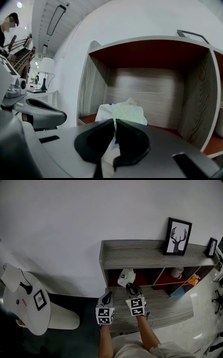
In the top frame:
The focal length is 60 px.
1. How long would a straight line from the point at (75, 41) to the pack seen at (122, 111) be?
106.1 centimetres
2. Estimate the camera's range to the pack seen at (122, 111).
12.3 centimetres
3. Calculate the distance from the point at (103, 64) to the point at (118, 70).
7.2 centimetres
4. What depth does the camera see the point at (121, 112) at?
12.1 centimetres
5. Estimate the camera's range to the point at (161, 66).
16.1 centimetres
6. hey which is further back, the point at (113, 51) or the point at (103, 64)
The point at (103, 64)
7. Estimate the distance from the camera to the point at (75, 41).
68.4 centimetres
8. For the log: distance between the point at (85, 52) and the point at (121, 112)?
52.4 centimetres
